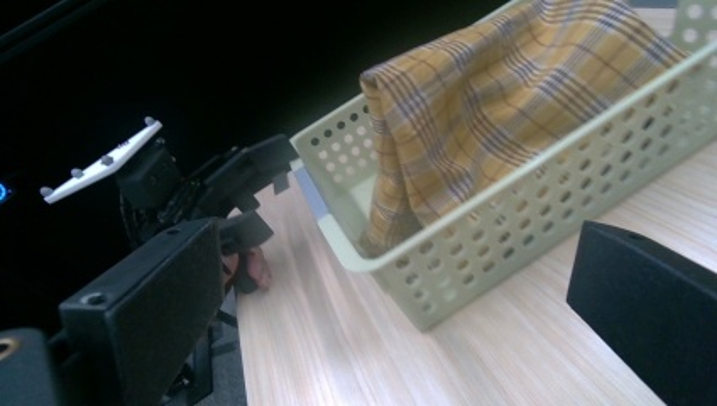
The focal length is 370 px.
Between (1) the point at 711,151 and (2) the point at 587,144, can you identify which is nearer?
(2) the point at 587,144

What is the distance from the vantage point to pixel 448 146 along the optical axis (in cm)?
22.0

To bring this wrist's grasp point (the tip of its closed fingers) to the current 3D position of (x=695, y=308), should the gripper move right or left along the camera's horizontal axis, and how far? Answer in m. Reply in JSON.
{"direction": "right", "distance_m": 0.043}

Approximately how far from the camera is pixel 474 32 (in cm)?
22.3

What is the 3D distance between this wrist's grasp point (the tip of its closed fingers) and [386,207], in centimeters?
12.6

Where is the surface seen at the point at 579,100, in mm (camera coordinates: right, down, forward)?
(129, -60, 213)

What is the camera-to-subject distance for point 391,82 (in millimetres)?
192

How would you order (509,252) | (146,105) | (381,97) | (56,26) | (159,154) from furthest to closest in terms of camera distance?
(146,105)
(56,26)
(159,154)
(509,252)
(381,97)

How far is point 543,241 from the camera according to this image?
9.21 inches

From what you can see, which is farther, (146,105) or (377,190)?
(146,105)

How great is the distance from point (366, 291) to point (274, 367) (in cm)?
8.7

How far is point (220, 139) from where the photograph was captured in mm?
982

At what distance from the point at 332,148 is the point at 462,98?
169mm

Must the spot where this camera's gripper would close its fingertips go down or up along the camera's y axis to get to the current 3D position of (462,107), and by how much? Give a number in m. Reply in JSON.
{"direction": "up", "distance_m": 0.065}

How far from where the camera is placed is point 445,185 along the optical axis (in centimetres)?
21.5

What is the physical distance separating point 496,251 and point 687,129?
14.6cm

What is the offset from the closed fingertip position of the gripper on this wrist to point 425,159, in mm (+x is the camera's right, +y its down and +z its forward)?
(28, -30, 90)

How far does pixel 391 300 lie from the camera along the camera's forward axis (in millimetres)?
270

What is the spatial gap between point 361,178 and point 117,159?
0.720 feet

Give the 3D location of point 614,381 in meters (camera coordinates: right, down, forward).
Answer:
(0.124, 0.087, 0.177)

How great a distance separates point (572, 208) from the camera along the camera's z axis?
0.748ft

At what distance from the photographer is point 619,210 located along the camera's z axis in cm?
24.0

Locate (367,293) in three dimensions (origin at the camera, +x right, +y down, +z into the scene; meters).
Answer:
(0.007, 0.070, 0.284)

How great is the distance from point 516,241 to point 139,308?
20.9 centimetres

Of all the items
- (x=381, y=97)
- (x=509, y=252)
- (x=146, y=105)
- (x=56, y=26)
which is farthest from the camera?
(x=146, y=105)

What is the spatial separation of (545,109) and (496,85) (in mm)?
33

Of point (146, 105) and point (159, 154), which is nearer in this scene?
point (159, 154)
